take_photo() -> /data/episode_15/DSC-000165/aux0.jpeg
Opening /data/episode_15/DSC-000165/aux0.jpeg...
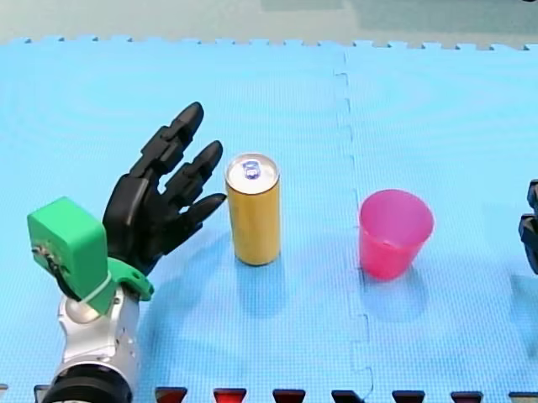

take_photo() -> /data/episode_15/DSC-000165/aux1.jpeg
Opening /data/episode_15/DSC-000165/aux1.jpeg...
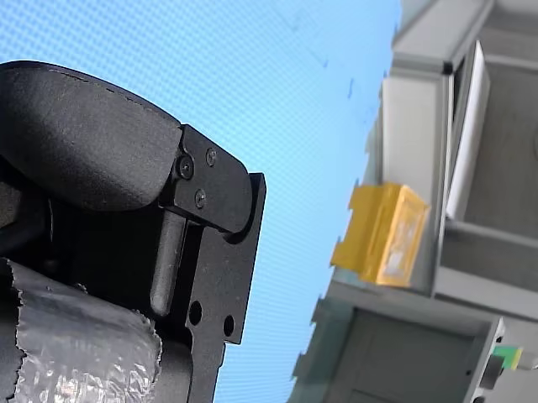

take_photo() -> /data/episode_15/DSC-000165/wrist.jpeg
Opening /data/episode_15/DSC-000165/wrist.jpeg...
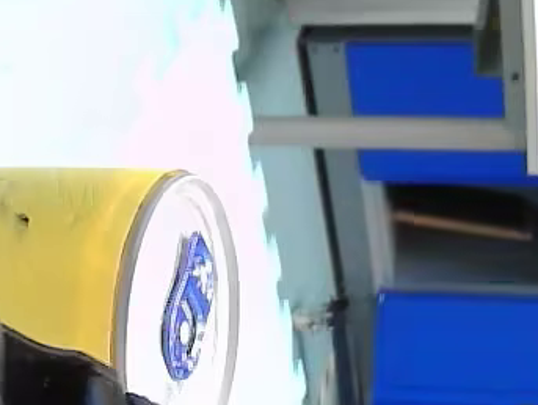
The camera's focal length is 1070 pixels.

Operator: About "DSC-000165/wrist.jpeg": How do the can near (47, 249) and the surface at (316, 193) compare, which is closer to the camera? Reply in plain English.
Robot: Between the can near (47, 249) and the surface at (316, 193), the one that comes first in depth is the can near (47, 249).
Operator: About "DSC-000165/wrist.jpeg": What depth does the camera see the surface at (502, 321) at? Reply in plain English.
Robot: The range from the camera to the surface at (502, 321) is 2.87m.
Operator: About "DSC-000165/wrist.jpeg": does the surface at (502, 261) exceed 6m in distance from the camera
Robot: No
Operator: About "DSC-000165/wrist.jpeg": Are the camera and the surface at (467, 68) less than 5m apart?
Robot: Yes
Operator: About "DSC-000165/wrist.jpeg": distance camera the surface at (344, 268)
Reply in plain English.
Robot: The camera's distance to the surface at (344, 268) comes out to 2.86m.
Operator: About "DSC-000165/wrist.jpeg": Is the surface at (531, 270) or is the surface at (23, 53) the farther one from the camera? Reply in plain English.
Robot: Of the two, the surface at (531, 270) and the surface at (23, 53), the farther is the surface at (531, 270).
